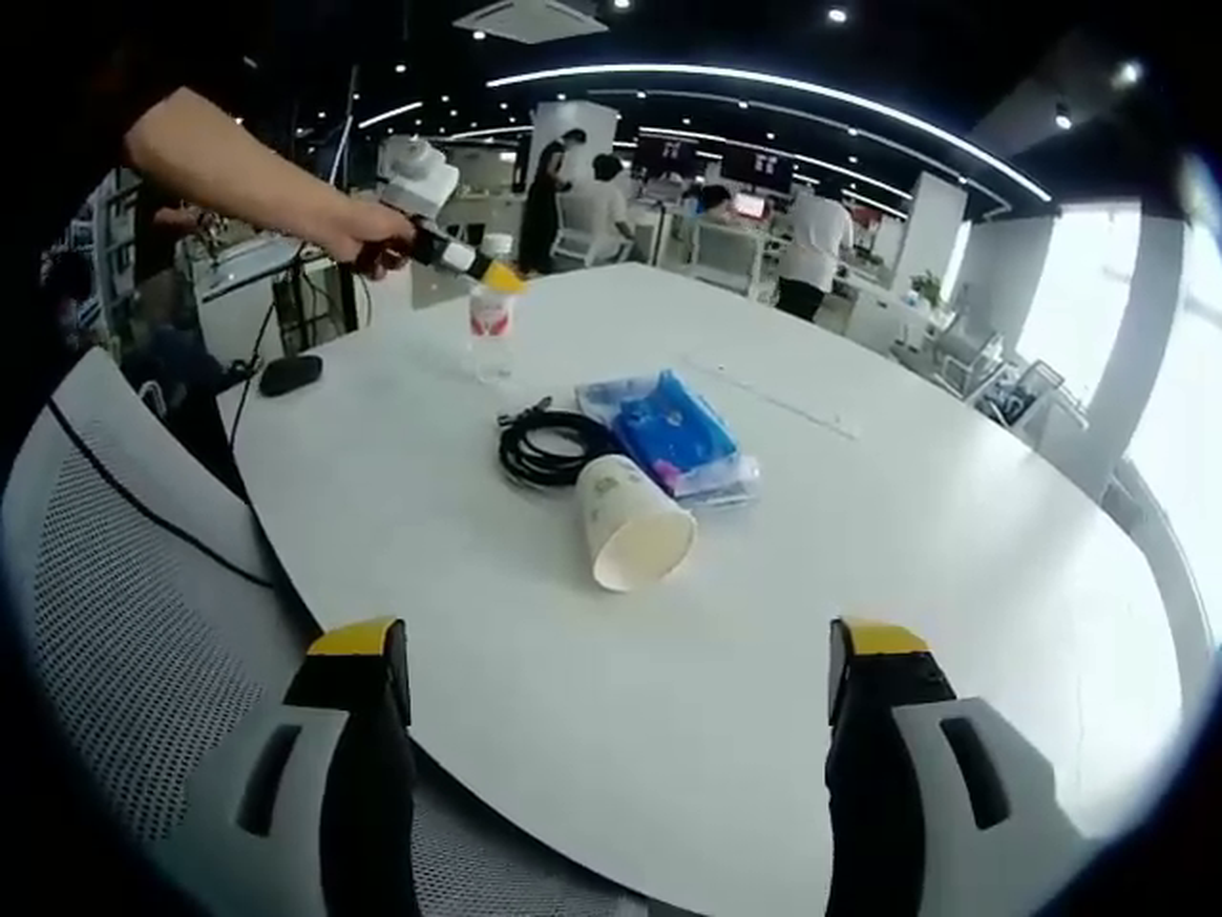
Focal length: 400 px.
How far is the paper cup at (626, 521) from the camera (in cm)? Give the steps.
True size ≈ 6.6 cm
Opposite edges: (592, 560), (659, 487)
Apparent size = √((659 - 592)² + (560 - 487)²) = 99 px
Distance = focal length · true size / apparent size = 400 · 6.6 / 99 = 26.7 cm
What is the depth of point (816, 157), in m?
3.947
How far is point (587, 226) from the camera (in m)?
2.707
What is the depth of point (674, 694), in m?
0.212
